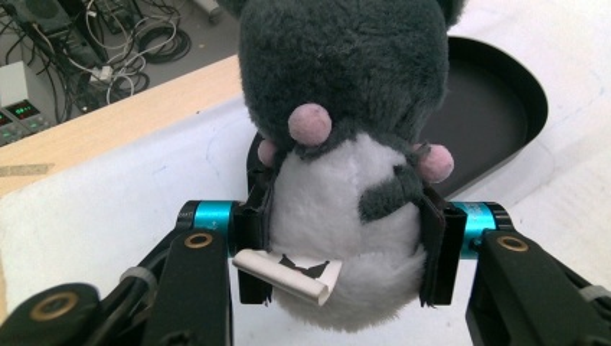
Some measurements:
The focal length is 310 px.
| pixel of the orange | can't see any orange |
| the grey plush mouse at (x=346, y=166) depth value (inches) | 2.4 |
